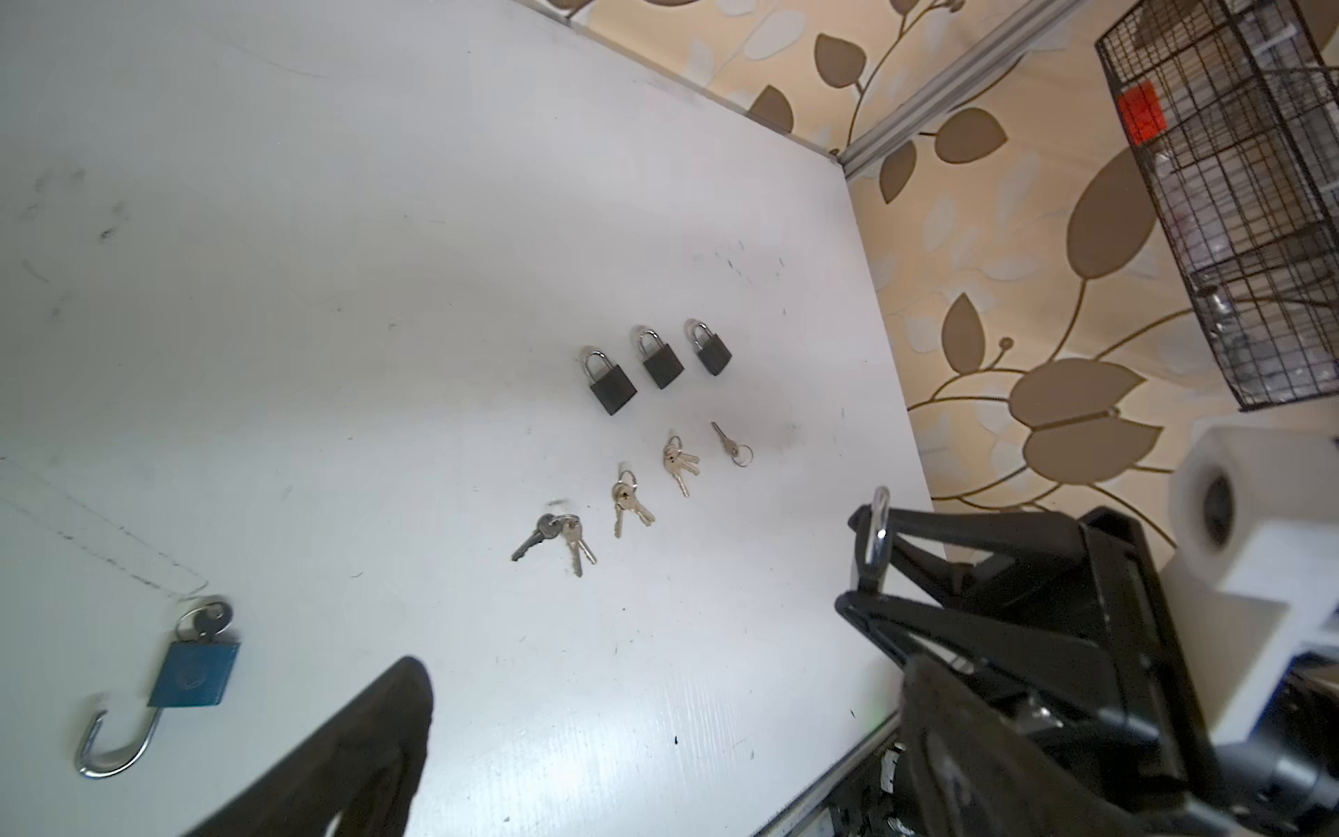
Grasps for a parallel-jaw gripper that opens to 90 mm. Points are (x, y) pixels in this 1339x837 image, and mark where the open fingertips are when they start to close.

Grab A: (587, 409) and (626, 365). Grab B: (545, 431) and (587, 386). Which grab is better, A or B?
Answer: A

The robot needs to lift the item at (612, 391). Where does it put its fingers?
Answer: [[583, 400], [623, 364]]

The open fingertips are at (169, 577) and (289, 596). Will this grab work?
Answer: No

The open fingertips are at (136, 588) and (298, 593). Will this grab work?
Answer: No

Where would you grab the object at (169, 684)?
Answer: [[134, 655], [268, 649]]

